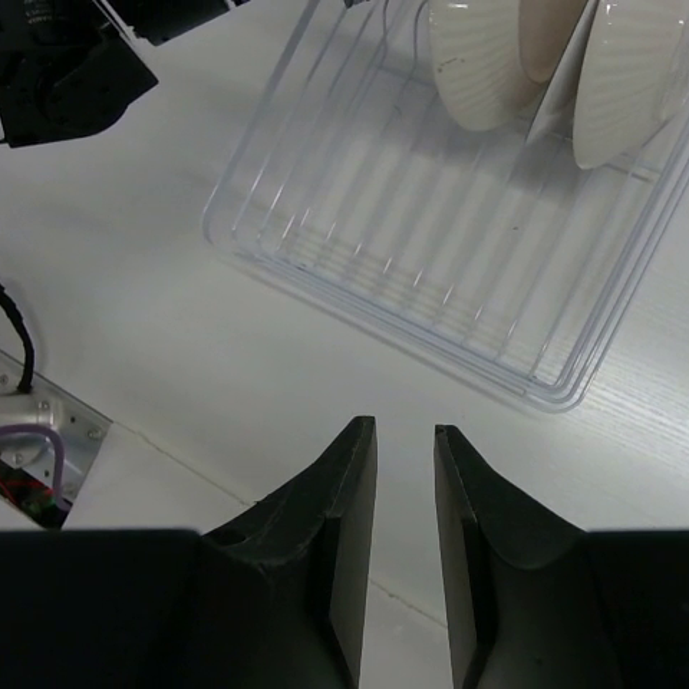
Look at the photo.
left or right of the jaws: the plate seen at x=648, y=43 right
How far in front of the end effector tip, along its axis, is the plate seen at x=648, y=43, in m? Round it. 0.24 meters
